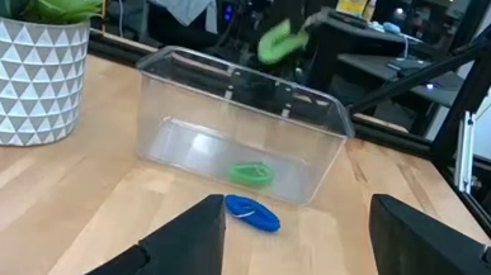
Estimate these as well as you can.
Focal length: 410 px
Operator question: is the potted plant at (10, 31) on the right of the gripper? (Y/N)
N

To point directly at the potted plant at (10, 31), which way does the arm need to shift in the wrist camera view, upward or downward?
up

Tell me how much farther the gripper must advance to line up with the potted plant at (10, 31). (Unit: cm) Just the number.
26.8

